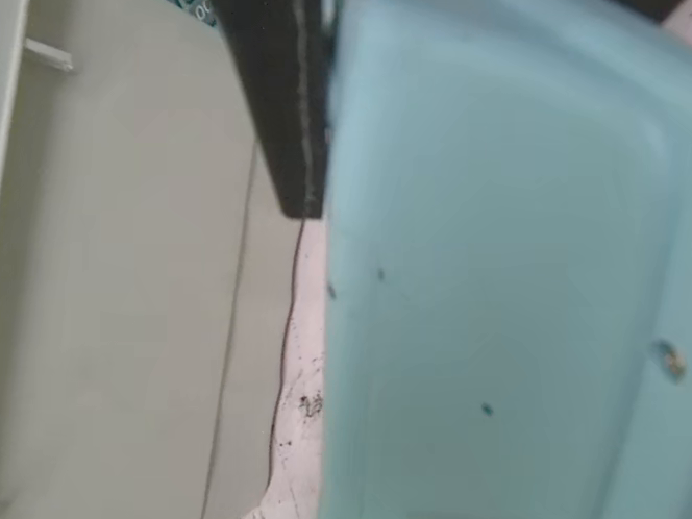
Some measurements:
Looking through the camera, pixel 569,301 is about 6.9 cm away.
From where the picture was taken, pixel 619,516 is about 7.4 cm away.
For pixel 634,104 versus pixel 167,26, closer to the camera is pixel 634,104.
The camera's distance to pixel 207,356 comes out to 26.6 cm.
A straight line from pixel 167,26 to pixel 96,384 would be 10.4 cm long.
